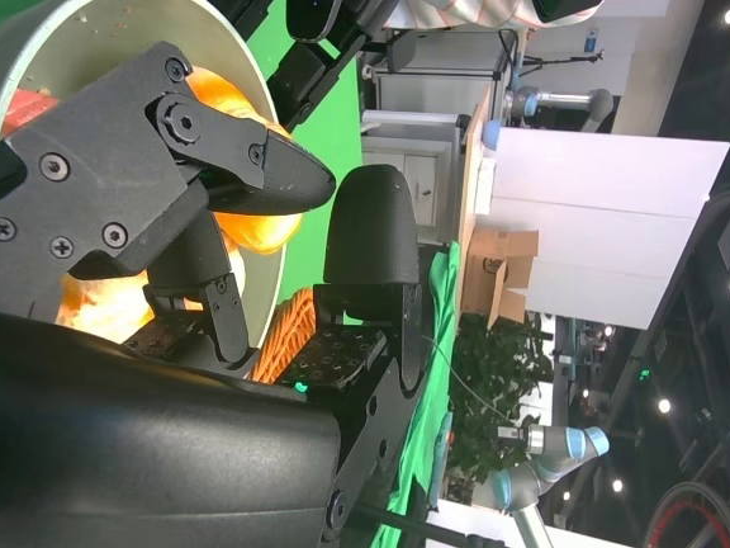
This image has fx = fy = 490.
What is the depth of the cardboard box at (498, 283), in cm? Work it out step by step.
Actual span ≈ 44.0 cm
Endpoints: (495, 319), (504, 231)
Apparent span = √((504 − 495)² + (319 − 231)²) = 88 px
Distance = focal length × actual span ÷ apparent span = 490 × 44.0 ÷ 88 = 245.0 cm
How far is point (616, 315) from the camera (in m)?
2.682
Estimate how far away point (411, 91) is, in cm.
224.9
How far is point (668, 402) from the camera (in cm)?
488.6
